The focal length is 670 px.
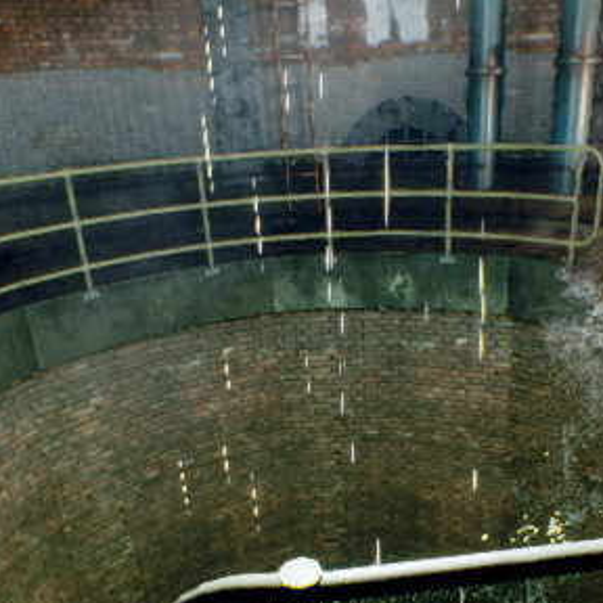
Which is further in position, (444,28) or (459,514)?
(444,28)

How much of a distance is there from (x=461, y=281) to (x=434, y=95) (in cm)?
412

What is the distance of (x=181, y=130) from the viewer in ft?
36.3

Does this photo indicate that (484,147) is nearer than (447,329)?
Yes

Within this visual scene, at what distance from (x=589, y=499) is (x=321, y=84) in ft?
24.3

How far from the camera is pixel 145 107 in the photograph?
10.8 meters

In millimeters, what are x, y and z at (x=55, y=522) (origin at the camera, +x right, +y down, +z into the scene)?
(-2874, 2638, 7846)

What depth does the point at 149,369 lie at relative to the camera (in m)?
8.45

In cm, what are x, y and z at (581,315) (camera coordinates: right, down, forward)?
(309, 18, 719)

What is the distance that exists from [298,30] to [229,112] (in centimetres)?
162

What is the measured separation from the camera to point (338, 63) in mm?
11014

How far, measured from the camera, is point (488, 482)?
8.94 metres

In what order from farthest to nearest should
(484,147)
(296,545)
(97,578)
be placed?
1. (296,545)
2. (97,578)
3. (484,147)

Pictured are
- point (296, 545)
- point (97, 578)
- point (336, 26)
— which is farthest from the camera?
point (336, 26)

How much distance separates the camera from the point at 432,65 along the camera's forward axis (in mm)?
10767

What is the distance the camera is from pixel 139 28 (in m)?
10.5

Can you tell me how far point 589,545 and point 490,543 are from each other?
9.05 metres

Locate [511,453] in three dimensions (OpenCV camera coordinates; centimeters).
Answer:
(284, 206, 863)

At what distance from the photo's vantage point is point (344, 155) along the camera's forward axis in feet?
37.0

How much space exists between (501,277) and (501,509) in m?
3.46

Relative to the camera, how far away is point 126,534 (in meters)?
8.59

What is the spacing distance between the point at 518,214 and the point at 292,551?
19.8 ft

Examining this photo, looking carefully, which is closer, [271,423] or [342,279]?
[342,279]
